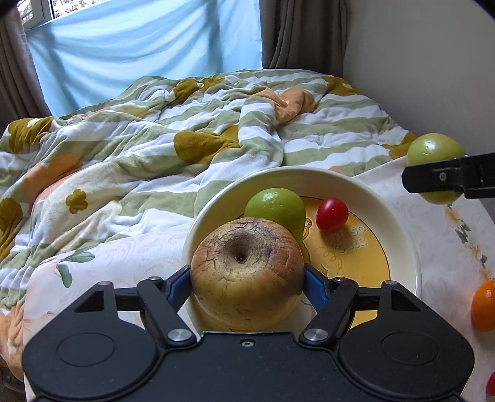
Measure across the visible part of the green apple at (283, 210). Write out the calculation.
Real size ≈ 4.6 cm
Edges: (253, 196), (305, 221)
Apparent size = √((305 - 253)² + (221 - 196)²) = 58 px
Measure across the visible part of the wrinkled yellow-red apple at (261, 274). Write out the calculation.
Real size ≈ 6.4 cm
Edges: (191, 274), (303, 274)
Apparent size = 303 - 191 = 112 px
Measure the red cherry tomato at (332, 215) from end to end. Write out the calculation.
Real size ≈ 3.1 cm
Edges: (332, 198), (332, 232)
Apparent size = 232 - 198 = 34 px
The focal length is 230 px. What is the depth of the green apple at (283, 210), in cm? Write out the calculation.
Distance = focal length × real size / apparent size = 230 × 4.6 / 58 = 18.2 cm
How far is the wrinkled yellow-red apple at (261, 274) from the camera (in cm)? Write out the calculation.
Distance = focal length × real size / apparent size = 230 × 6.4 / 112 = 13.1 cm
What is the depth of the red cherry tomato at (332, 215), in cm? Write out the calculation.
Distance = focal length × real size / apparent size = 230 × 3.1 / 34 = 21.0 cm
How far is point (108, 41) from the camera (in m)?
0.781
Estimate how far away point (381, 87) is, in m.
0.808
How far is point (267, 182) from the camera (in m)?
0.224
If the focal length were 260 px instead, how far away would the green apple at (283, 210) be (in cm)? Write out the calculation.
Distance = focal length × real size / apparent size = 260 × 4.6 / 58 = 20.6 cm
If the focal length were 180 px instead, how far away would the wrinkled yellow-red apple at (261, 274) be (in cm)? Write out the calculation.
Distance = focal length × real size / apparent size = 180 × 6.4 / 112 = 10.3 cm
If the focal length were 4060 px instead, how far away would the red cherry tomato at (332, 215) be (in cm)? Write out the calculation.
Distance = focal length × real size / apparent size = 4060 × 3.1 / 34 = 370.2 cm
